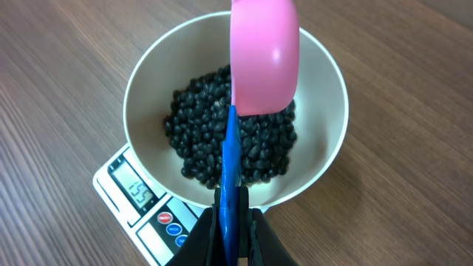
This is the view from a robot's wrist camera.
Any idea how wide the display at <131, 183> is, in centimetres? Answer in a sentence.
From the image, the width of the display at <131, 183> is estimated at 1.9 centimetres.
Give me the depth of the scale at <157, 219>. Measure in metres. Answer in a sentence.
The scale at <157, 219> has a depth from the camera of 0.232 metres.
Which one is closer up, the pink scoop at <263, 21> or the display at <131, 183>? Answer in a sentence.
Comparing the pink scoop at <263, 21> and the display at <131, 183>, the smaller distance from the camera belongs to the pink scoop.
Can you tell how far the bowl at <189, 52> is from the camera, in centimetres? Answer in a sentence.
Measured from the camera, the bowl at <189, 52> is 22.6 centimetres away.
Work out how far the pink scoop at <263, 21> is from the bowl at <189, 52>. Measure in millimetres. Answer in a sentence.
distance from the pink scoop at <263, 21> to the bowl at <189, 52> is roughly 126 millimetres
